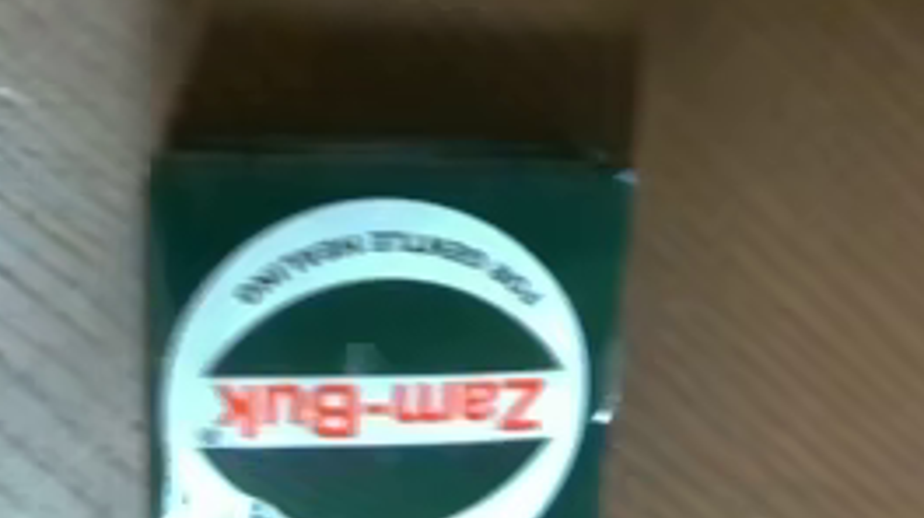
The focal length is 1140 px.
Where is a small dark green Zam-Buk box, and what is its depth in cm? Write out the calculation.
Pixel: (386, 278)
Edges: (152, 374), (617, 374)
Size in pixels = 617 − 152 = 465 px
Real size ≈ 6.0 cm
Distance from the camera = focal length × real size / size in pixels = 1140 × 6.0 / 465 = 14.7 cm
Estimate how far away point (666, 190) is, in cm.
17.4
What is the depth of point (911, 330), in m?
0.18
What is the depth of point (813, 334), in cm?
18.2
